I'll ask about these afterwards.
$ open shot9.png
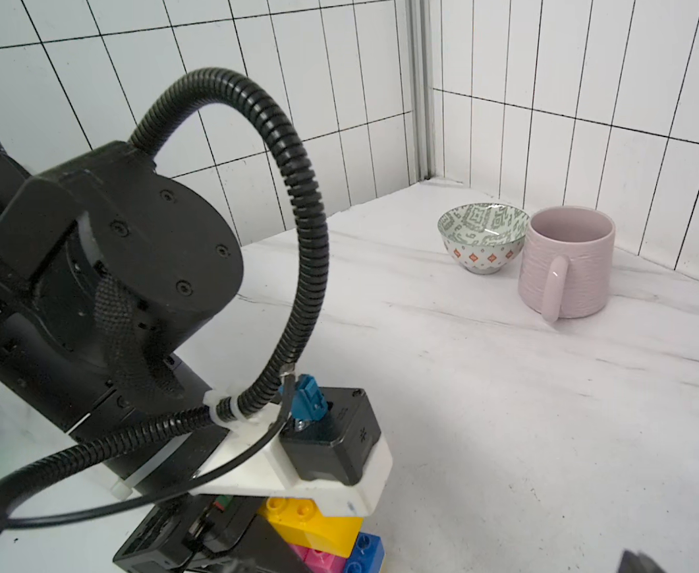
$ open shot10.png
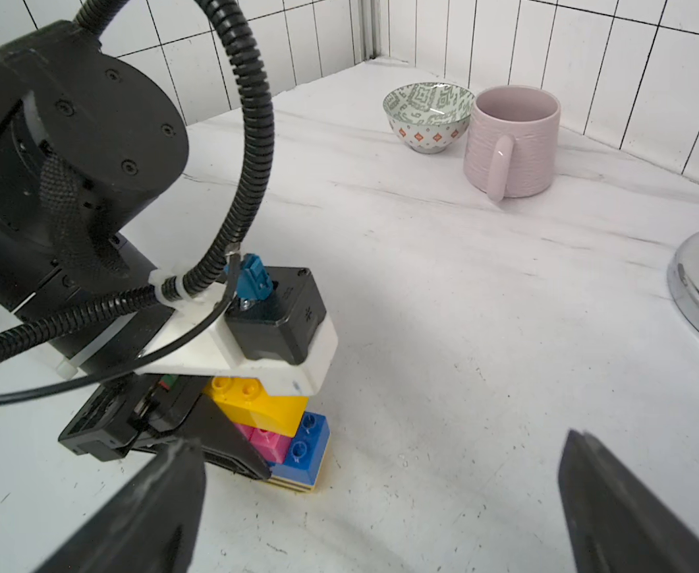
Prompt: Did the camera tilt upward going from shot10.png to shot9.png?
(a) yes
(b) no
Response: (a) yes

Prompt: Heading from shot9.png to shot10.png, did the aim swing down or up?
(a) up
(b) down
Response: (b) down

